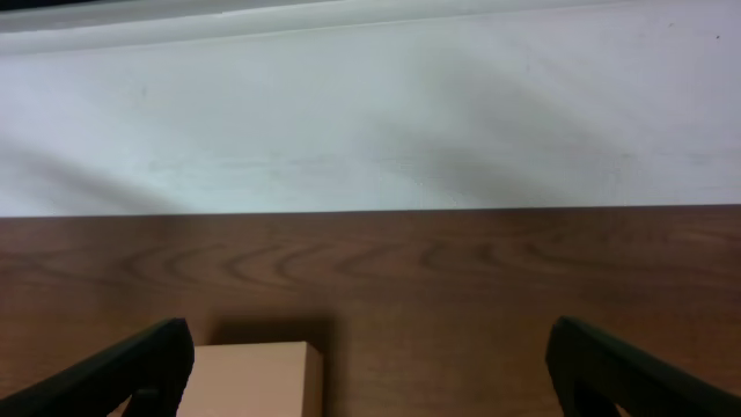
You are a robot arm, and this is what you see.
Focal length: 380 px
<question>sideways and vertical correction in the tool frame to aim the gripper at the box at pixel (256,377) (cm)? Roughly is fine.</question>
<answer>13 cm left and 30 cm down</answer>
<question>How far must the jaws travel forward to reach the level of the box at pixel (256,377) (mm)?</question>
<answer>248 mm</answer>
